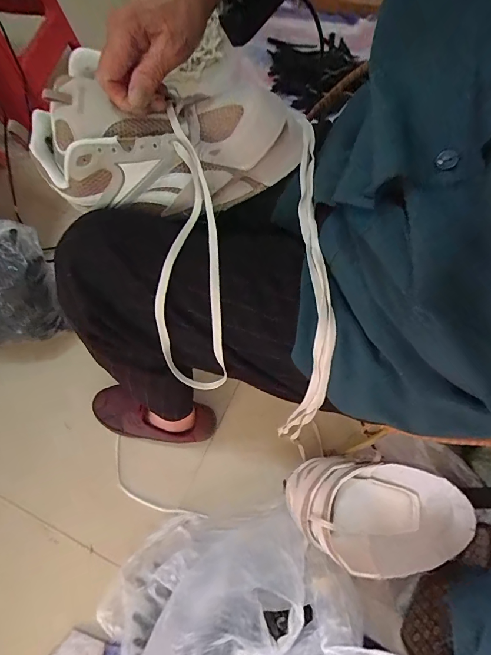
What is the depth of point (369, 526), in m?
0.509
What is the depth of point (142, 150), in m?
0.332
